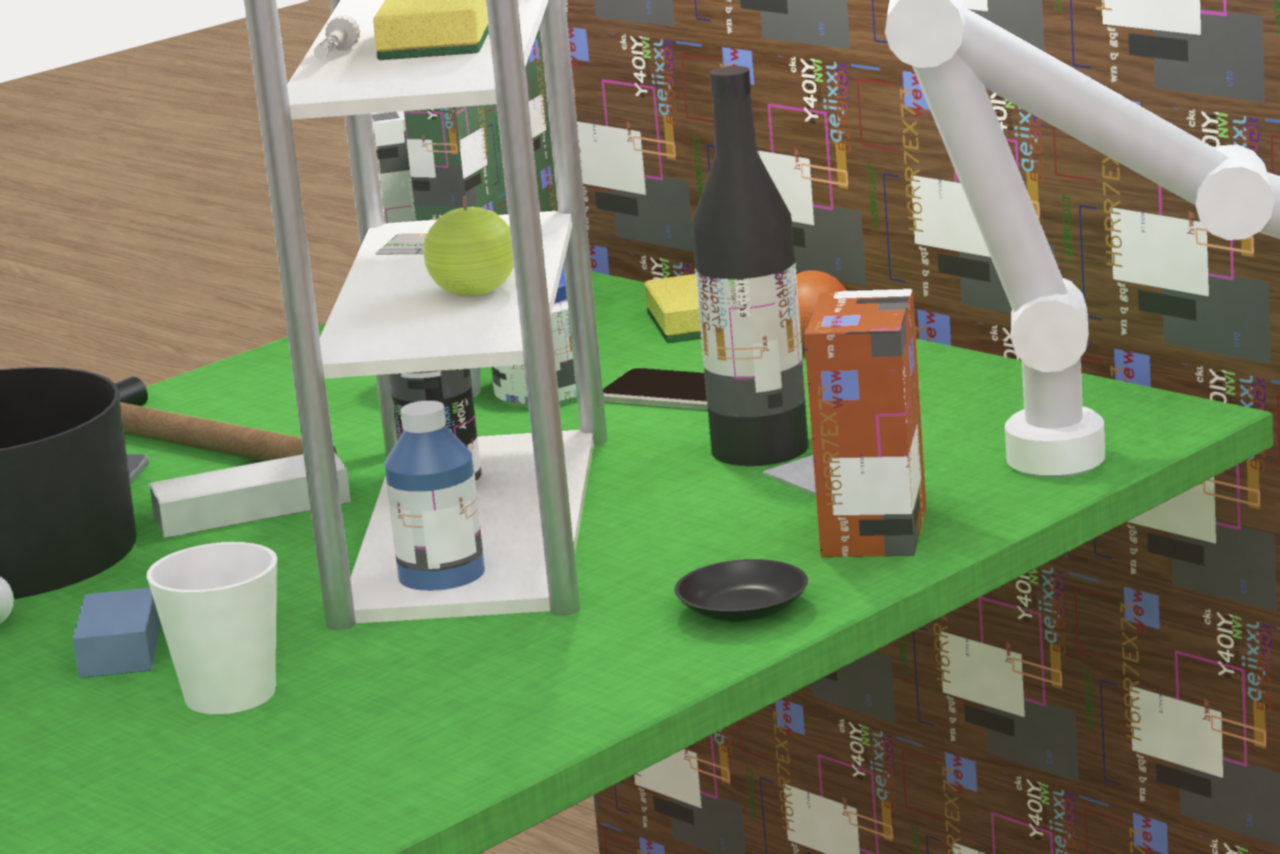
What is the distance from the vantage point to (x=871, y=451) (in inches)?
87.10

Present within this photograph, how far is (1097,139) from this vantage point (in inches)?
90.55

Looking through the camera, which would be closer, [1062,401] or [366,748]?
[366,748]

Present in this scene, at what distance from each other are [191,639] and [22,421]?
468 millimetres

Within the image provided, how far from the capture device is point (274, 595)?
208.0 cm

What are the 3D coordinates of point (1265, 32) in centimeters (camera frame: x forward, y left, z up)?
(239.1, -47.1, 29.7)

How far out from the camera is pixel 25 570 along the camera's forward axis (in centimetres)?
230.4

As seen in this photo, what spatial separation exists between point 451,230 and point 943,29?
376 millimetres

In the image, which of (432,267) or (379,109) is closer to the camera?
(379,109)

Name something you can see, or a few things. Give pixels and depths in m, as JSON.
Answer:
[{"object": "bowl", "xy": [741, 589], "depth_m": 2.194}, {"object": "bottle", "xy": [433, 503], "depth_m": 2.204}]

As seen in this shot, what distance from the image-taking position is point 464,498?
221.4 cm

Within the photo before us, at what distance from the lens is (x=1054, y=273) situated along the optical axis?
7.621 feet

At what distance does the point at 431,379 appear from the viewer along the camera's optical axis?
2.368 m

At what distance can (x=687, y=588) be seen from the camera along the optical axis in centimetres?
218.1

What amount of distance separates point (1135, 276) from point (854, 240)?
303 millimetres

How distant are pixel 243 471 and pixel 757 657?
52.9 cm

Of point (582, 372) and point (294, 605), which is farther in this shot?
point (582, 372)

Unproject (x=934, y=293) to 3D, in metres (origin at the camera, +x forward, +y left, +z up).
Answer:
(2.715, -0.252, 0.114)
